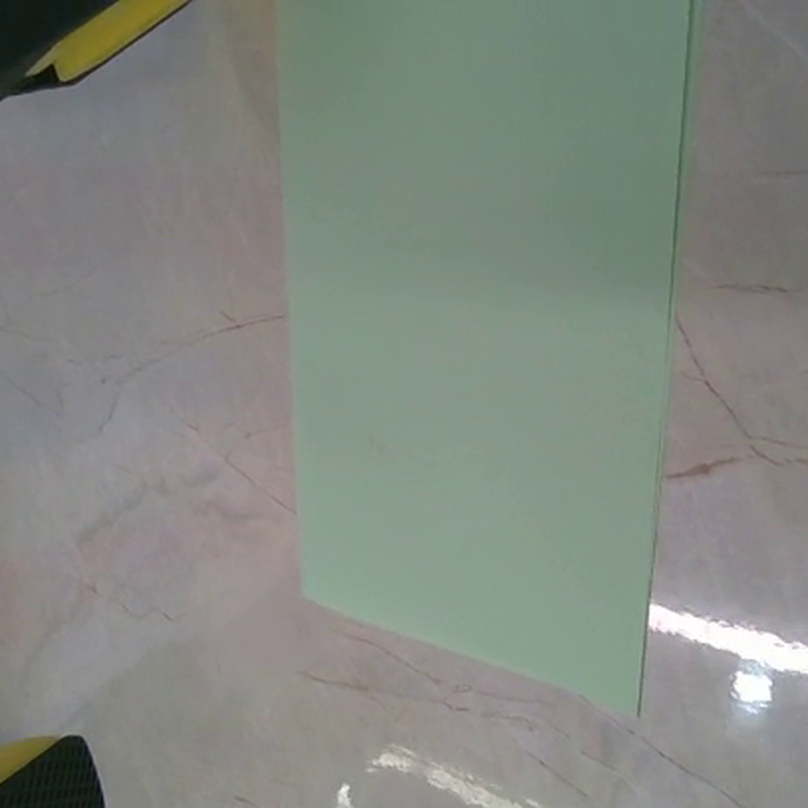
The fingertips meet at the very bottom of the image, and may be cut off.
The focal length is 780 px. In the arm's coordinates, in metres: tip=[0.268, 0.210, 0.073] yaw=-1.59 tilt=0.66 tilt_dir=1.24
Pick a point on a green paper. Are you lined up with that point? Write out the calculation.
Green paper: at (481, 153)
Going straight down, the gripper lands at: (685, 593)
Gap right in the image ~ -0.043 m
Gap up in the image ~ 0.078 m
Image right, in the arm's axes = (cos(yaw), sin(yaw)) = (cos(-1.59), sin(-1.59)) = (-0.019, -1.000)
Image up, in the arm's axes = (-sin(yaw), cos(yaw)) = (1.000, -0.019)
Move = gap right * image right + gap up * image up = -0.043 * (-0.019, -1.000) + 0.078 * (1.000, -0.019) = (0.079, 0.042) m
Target = tip + move = (0.268, 0.210) + (0.079, 0.042) = (0.347, 0.252) m
Length of the move = sqrt(0.079**2 + 0.042**2) = 0.089 m
Lined up (within 0.02 m)? 0.089 >= 0.02, so no
